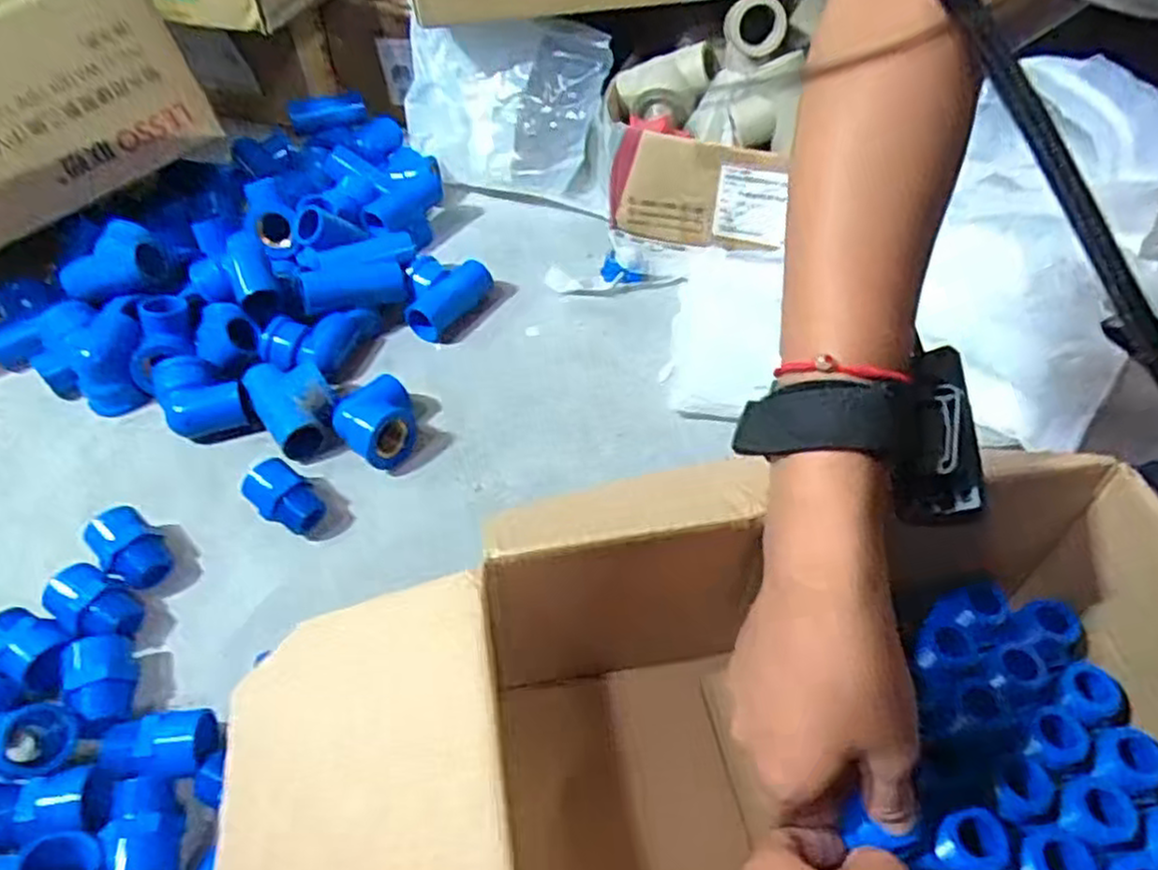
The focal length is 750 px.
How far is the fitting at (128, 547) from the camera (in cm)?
43.5
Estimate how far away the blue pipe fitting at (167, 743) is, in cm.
36.3
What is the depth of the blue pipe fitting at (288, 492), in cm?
46.2
